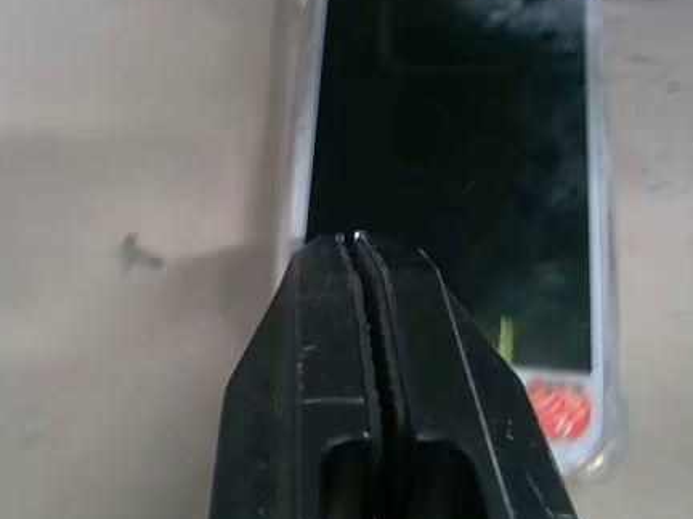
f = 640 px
[request] Find the depth of the spot at (153, 369).
[reply] The distance from the camera to the spot at (153, 369) is 4.1 in.
[request] Tell me the distance from the camera to the spot at (526, 104).
[reply] Looking through the camera, the spot at (526, 104) is about 4.9 in away.
[request] How much distance separates the camera from the spot at (28, 8)?
[reply] Looking through the camera, the spot at (28, 8) is about 4.6 in away.
[request] depth from camera for the spot at (591, 151)
[reply] The camera's distance to the spot at (591, 151) comes out to 4.9 in.
[request] Compute the depth of the spot at (44, 236) in camera coordinates.
[reply] The range from the camera to the spot at (44, 236) is 4.2 in.
[request] How much is the distance from the spot at (162, 44) to the spot at (153, 369)?
[reply] As the crow flies, the spot at (162, 44) to the spot at (153, 369) is 2.5 in.
[request] camera to the spot at (162, 44) distance pls
[reply] The camera is separated from the spot at (162, 44) by 4.7 in.
